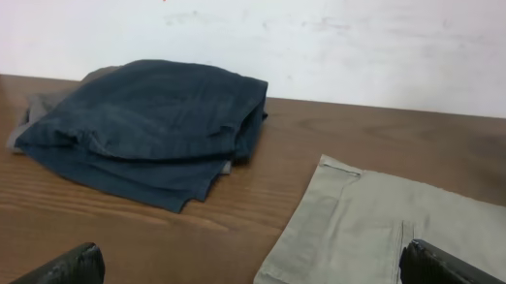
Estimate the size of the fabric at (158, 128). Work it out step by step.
True size: about 25.3 cm
Opposite edges: (62, 101), (250, 155)
Size in the image = sqrt((250 - 62)^2 + (155 - 101)^2) = 196 px
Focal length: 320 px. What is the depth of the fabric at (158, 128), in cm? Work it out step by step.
Distance = focal length * true size / size in the image = 320 * 25.3 / 196 = 41.3 cm
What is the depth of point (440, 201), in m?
0.38
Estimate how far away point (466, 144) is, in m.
0.51
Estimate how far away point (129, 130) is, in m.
0.39
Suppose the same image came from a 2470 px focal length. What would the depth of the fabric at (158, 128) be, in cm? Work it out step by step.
Distance = focal length * true size / size in the image = 2470 * 25.3 / 196 = 318.8 cm
